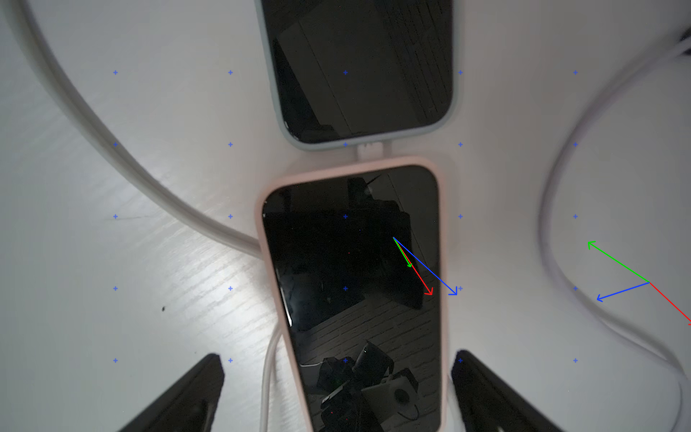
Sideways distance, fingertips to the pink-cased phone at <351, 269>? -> right 0.5 centimeters
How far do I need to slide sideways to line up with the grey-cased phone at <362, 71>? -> right 0.9 centimeters
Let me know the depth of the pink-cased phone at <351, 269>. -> 11.2 centimeters
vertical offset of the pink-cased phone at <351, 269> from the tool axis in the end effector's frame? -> up 1.9 centimeters
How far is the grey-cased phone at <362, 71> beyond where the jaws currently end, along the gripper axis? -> 4.9 centimeters
